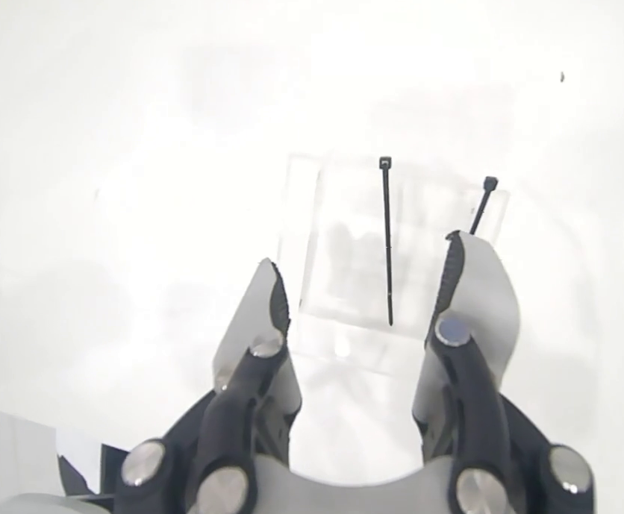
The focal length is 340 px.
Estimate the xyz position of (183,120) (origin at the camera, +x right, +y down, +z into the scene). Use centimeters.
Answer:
(-6.7, -7.5, 20.4)

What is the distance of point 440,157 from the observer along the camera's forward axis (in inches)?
6.32

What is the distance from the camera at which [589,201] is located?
0.452ft

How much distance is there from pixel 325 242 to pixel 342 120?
66 millimetres

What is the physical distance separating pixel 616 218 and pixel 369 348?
14.8 centimetres

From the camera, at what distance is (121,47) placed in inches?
8.05

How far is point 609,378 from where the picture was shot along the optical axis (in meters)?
0.154

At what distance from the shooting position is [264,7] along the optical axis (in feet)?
0.574

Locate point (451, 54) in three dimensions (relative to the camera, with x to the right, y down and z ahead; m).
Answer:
(0.068, -0.098, 0.149)

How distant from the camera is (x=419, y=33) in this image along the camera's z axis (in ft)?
0.501

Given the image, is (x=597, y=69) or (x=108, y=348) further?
(x=108, y=348)

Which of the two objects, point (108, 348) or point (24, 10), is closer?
point (24, 10)

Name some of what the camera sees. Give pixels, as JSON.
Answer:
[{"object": "tilted zip tie", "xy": [483, 203]}, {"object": "clear sheet", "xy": [345, 211]}, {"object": "straight zip tie", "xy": [388, 242]}]

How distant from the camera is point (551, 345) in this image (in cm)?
16.0

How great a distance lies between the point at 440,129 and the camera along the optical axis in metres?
0.158

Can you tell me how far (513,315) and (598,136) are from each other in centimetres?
11.8

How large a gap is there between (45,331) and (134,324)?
71 mm

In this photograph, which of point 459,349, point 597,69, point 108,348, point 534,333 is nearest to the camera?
point 459,349
